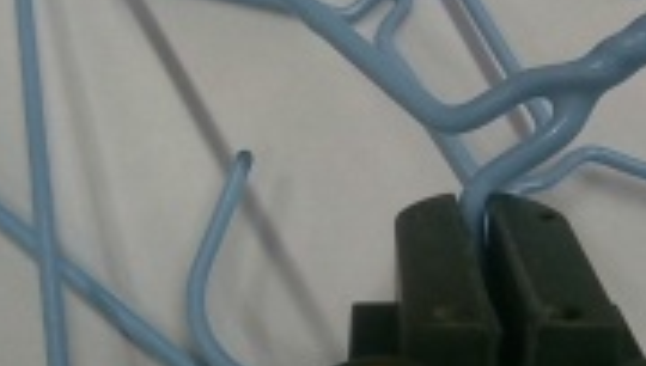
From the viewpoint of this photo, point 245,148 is 20.8cm away.
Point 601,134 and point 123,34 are 13.3cm apart.
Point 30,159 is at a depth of 20.9cm.
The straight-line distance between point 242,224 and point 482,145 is 6.6cm.
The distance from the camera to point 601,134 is 20.4cm.
